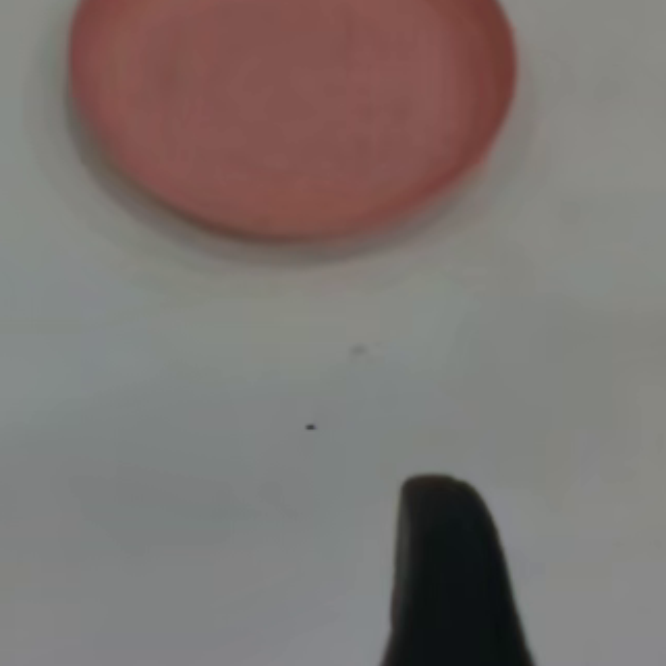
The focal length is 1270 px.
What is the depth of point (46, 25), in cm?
58.7
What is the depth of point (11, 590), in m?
0.448
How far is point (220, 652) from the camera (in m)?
0.439
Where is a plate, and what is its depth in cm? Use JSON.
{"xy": [291, 65], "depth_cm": 57.5}
